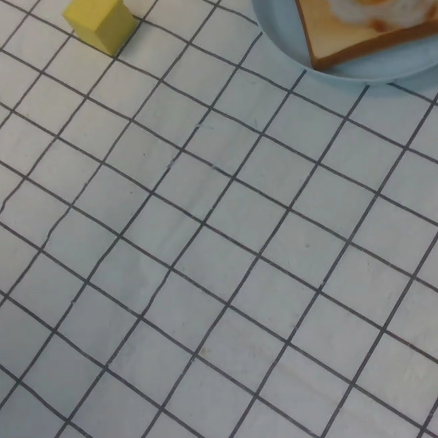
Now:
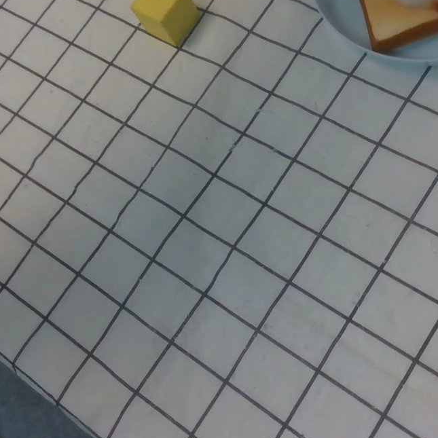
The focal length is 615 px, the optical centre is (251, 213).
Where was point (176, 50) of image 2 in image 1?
[112, 60]
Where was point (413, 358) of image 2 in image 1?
[350, 382]
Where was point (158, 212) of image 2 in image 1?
[92, 231]
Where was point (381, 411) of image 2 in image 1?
[318, 436]
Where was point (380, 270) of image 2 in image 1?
[319, 292]
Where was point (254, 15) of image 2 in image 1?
[194, 27]
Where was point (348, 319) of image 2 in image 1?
[286, 342]
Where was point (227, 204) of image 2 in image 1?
[165, 223]
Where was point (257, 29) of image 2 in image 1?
[196, 41]
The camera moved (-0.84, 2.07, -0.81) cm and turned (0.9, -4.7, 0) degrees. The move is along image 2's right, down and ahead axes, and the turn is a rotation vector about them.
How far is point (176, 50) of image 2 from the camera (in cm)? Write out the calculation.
In image 1: (112, 60)
Lens distortion: small
Corrected for the turn = (112, 60) rotated by (-0.9, 4.7, 0) degrees = (165, 72)
Shift in y = 72 - 50 = 22 px
Pixels from centre = 72 - 213 = -141 px
Depth = (focal length × move down - pixels from centre × move ahead) / shift = (615 × 2.07 - (-141) × (-0.81)) / 22 = (1273.05 - 114.21) / 22 = 1158.84 / 22 = 52.7 cm
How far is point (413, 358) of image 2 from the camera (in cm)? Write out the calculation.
In image 1: (350, 382)
Lens distortion: small
Corrected for the turn = (350, 382) rotated by (-0.9, 4.7, 0) degrees = (403, 395)
Shift in y = 395 - 358 = 37 px
Pixels from centre = 395 - 213 = 182 px
Depth = (focal length × move down - pixels from centre × move ahead) / shift = (615 × 2.07 - 182 × (-0.81)) / 37 = (1273.05 - (-147.42)) / 37 = 1420.47 / 37 = 38.4 cm
